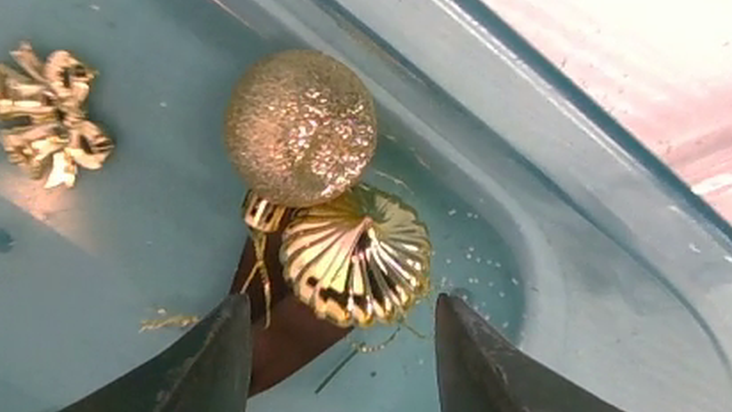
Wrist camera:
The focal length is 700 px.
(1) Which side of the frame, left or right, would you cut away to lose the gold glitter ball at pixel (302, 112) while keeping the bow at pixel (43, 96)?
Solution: Right
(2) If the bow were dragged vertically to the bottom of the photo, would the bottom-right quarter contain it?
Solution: No
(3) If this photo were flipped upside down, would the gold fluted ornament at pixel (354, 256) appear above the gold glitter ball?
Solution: Yes
